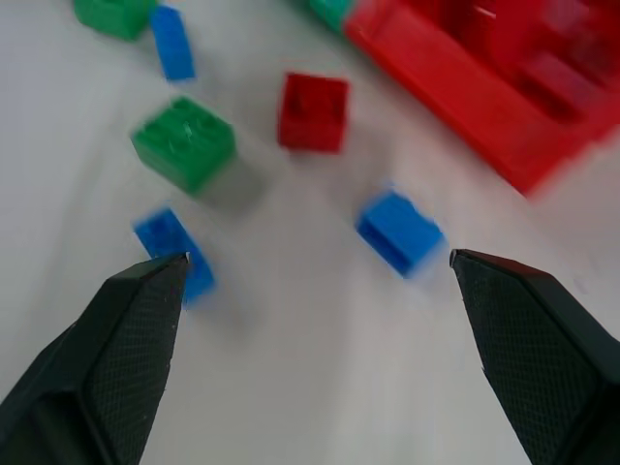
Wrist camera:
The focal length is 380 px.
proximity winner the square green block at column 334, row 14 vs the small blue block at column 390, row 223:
The small blue block.
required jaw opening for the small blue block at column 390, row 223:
3 cm.
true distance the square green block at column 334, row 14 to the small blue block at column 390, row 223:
11 cm.
